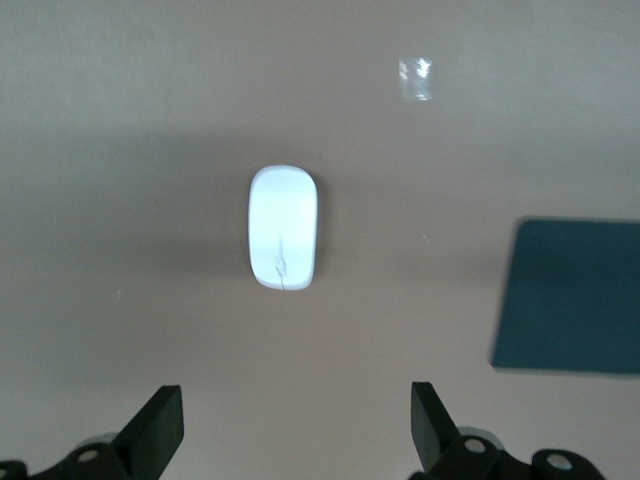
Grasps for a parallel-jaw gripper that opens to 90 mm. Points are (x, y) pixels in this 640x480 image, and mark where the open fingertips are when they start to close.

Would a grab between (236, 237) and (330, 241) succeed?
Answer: Yes

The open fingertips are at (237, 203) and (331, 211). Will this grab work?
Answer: Yes

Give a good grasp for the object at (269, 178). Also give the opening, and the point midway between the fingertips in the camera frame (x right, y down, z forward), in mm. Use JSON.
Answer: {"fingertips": [[238, 228], [328, 233]], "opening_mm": 82, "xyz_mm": [-36, -12, 352]}

